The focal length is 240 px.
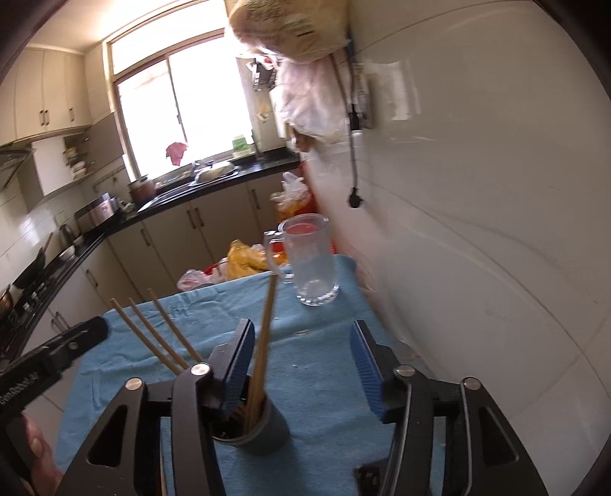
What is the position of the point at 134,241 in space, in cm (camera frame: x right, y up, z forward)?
(-114.0, 15.6, 130.7)

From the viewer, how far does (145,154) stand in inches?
60.82

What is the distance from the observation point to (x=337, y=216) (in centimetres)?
87.4

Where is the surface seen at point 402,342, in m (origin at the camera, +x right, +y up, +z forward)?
(0.250, -0.193, 0.515)

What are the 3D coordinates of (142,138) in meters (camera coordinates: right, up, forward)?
(-1.369, 1.083, 1.464)

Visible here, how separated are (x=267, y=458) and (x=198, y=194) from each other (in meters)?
1.36

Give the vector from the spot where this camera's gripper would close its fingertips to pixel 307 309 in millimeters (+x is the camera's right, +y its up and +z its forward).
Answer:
(11, -47, 298)

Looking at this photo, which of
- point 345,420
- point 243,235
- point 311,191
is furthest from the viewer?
point 243,235

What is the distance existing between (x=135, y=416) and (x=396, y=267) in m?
0.53

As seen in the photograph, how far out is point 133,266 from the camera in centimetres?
139.8

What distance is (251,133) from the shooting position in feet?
5.26

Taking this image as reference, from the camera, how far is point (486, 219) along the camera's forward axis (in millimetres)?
209

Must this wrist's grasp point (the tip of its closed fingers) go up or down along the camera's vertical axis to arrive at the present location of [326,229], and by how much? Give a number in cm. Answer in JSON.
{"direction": "up", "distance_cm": 9.1}

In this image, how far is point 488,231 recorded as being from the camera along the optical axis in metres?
0.21

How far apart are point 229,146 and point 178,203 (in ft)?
2.42

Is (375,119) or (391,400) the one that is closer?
(391,400)

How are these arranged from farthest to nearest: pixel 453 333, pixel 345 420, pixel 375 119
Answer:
pixel 375 119 > pixel 453 333 > pixel 345 420

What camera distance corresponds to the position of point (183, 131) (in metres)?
1.52

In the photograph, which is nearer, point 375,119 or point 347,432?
point 347,432

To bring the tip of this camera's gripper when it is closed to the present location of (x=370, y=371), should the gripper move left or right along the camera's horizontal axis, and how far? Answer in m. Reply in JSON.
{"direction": "right", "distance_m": 0.027}

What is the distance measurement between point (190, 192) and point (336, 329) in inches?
50.13

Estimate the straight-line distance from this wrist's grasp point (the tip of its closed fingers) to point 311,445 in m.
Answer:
0.21

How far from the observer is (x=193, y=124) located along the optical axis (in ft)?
4.98

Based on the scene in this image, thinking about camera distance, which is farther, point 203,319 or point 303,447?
point 203,319

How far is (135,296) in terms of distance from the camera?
1478 millimetres

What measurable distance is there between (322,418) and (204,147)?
198.0 centimetres

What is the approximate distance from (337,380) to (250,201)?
123.8 cm
